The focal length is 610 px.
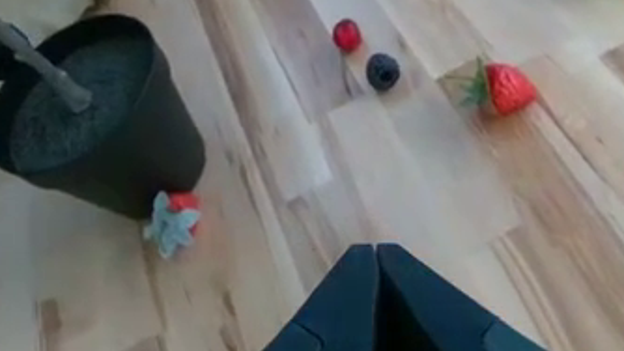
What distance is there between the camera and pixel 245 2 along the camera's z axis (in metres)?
0.50

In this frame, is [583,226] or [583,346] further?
[583,226]

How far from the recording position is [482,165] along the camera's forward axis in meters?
0.35

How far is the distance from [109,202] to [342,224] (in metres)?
0.15

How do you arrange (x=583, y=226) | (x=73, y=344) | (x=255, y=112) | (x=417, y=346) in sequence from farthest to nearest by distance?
1. (x=255, y=112)
2. (x=73, y=344)
3. (x=583, y=226)
4. (x=417, y=346)

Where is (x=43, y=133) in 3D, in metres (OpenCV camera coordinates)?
(-0.159, -0.025, 0.362)

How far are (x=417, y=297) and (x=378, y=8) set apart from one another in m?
0.39

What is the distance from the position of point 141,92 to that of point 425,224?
0.18 metres

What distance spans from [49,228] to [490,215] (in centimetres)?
31.3

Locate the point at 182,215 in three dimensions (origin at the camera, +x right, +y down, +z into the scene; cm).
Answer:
(-8.2, 2.5, 38.7)

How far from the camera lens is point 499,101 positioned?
0.35m

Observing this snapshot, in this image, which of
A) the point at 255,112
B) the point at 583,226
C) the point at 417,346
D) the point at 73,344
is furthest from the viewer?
the point at 255,112

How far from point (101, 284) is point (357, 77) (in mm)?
222

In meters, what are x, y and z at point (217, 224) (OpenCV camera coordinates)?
(-0.061, 0.032, 0.398)

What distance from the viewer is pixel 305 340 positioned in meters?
0.07

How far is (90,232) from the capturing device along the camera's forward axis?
432 millimetres

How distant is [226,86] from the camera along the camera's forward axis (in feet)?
1.51

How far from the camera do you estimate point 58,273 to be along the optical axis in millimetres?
423

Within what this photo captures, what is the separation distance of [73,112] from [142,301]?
12.5 cm

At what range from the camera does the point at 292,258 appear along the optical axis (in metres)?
0.37

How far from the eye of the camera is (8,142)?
0.37 metres

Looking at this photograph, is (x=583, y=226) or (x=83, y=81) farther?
(x=83, y=81)

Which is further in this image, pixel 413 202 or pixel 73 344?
pixel 73 344
